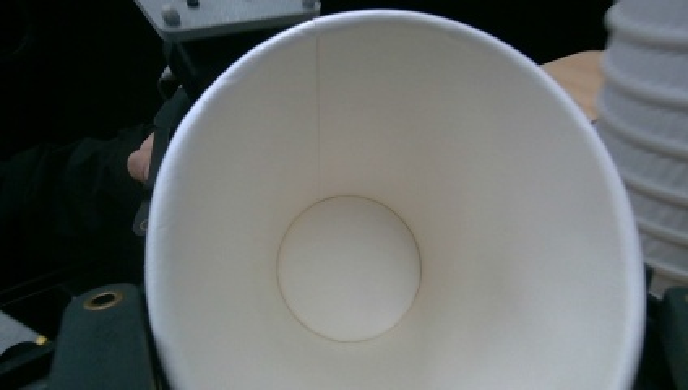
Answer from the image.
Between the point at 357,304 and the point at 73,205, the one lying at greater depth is the point at 73,205.
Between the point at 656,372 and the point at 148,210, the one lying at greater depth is the point at 148,210.
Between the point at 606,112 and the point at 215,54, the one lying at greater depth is the point at 215,54.
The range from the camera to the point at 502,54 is 72 mm.
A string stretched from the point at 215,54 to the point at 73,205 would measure 262 mm.
